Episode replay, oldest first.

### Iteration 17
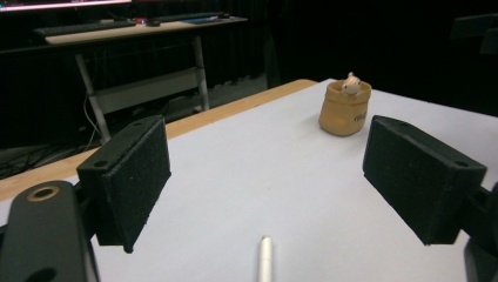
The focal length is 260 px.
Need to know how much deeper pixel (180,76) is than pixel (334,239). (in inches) 62.6 inches.
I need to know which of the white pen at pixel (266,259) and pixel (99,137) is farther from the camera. Pixel (99,137).
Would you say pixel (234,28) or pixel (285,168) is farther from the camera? Pixel (234,28).

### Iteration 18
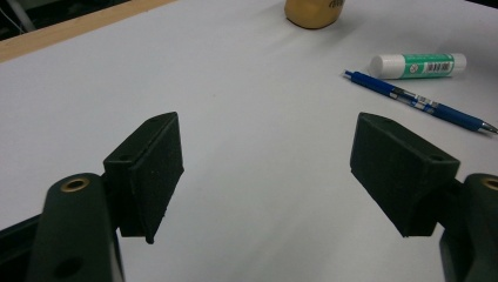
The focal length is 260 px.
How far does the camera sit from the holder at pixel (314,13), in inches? 13.0 inches.
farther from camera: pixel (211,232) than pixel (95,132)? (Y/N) N.
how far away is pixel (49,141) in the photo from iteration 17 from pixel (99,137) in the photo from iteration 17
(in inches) 10.5 inches.
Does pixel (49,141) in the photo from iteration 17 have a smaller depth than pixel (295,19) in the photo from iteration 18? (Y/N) N.
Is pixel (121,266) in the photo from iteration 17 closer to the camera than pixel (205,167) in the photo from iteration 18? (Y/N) N.
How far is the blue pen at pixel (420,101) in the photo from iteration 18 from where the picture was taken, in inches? 9.8 inches.
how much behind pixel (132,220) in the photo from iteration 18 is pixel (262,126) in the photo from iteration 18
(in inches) 6.2 inches.
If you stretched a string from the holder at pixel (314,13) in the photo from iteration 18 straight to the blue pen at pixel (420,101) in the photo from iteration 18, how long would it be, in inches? 6.8 inches.
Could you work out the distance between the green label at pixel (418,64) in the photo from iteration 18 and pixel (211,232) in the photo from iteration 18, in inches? 10.6 inches.
